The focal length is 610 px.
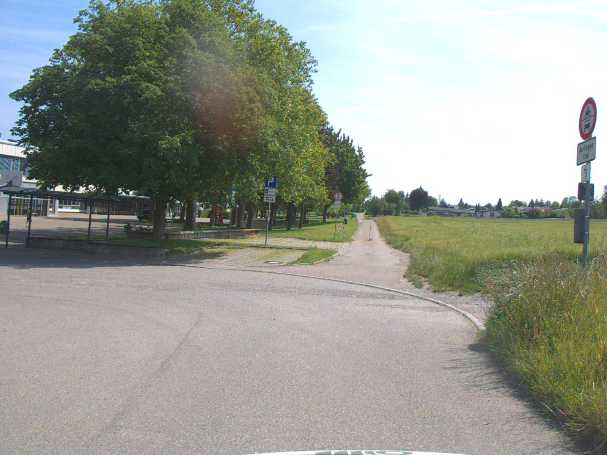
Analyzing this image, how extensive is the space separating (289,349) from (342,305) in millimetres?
4582

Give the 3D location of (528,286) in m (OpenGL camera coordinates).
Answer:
(2.56, -0.64, -6.88)

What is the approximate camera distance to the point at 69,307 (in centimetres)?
1157

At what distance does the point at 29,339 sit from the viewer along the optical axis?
27.5 ft

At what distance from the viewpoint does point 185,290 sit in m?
14.7

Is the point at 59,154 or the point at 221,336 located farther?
the point at 59,154

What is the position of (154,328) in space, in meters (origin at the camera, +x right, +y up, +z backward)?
(-2.21, -1.43, -9.22)

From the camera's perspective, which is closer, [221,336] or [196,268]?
[221,336]

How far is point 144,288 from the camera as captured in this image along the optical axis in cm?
1510

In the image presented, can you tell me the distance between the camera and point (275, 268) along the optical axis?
2260 cm

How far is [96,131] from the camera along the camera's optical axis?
24020mm

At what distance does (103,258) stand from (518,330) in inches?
820

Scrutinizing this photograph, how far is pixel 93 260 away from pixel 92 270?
4.22 metres

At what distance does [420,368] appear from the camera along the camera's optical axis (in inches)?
259

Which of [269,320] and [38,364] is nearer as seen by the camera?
[38,364]

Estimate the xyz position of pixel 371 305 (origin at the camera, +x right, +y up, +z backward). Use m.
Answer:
(1.37, -1.50, -12.24)

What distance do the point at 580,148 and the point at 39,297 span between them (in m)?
10.9

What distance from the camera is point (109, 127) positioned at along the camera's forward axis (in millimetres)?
25021

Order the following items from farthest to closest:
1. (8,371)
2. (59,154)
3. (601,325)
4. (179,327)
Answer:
1. (59,154)
2. (179,327)
3. (8,371)
4. (601,325)

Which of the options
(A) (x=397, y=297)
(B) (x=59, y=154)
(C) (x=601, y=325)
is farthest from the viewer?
(B) (x=59, y=154)

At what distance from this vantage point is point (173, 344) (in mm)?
8059

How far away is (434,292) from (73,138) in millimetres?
16187

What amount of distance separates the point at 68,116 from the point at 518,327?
21.9 metres
